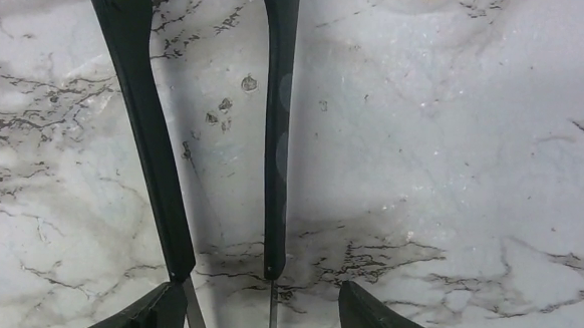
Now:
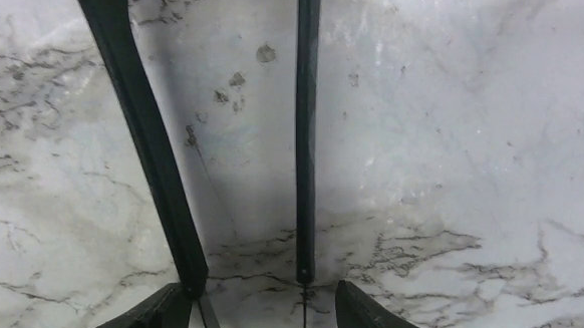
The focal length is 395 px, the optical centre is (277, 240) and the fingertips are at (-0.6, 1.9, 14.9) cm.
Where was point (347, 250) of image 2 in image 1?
[321, 255]
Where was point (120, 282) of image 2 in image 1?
[125, 273]
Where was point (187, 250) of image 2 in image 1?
[176, 243]
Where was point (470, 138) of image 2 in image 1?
[429, 158]
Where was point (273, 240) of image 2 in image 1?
[254, 242]
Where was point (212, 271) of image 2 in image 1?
[201, 267]
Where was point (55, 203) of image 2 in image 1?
[76, 202]
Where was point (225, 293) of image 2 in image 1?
[213, 289]
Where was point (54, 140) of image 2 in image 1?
[78, 151]
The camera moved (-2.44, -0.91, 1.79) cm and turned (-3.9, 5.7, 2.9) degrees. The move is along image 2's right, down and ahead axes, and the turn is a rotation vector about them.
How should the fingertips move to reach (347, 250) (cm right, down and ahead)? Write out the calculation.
In image 1: (321, 255)
Lens distortion: small
Corrected for the turn = (321, 255) rotated by (3.9, -5.7, -2.9) degrees = (282, 227)
Parallax in x = 282 − 347 = -65 px
Pixels from centre = 282 − 277 = 5 px
Depth = (focal length × move right − pixels from centre × move ahead) / parallax = (395 × (-2.44) − 5 × 1.79) / (-65) = (-963.8 − 8.95) / (-65) = -972.75 / (-65) = 15.0 cm
Right of the camera = (x − centre x) × depth / focal length = (347 − 277) × 15.0 / 395 = 2.7 cm
Down from the camera = (y − centre y) × depth / focal length = (250 − 240) × 15.0 / 395 = 0.4 cm
Offset = (right, down, depth) − fingertips = (2.7, 0.4, 15.0) − (-0.6, 1.9, 14.9) = (3.3, -1.5, 0.1) cm
Between the fingers? maybe
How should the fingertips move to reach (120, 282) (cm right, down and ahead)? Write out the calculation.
In image 1: (125, 273)
Lens distortion: small
Corrected for the turn = (125, 273) rotated by (3.9, -5.7, -2.9) degrees = (80, 256)
Parallax in x = 80 − 120 = -40 px
Pixels from centre = 80 − 277 = -197 px
Depth = (focal length × move right − pixels from centre × move ahead) / parallax = (395 × (-2.44) − (-197) × 1.79) / (-40) = (-963.8 − (-352.63)) / (-40) = -611.17 / (-40) = 15.3 cm
Right of the camera = (x − centre x) × depth / focal length = (120 − 277) × 15.3 / 395 = -6.1 cm
Down from the camera = (y − centre y) × depth / focal length = (282 − 240) × 15.3 / 395 = 1.6 cm
Offset = (right, down, depth) − fingertips = (-6.1, 1.6, 15.3) − (-0.6, 1.9, 14.9) = (-5.5, -0.3, 0.4) cm
Between the fingers? no
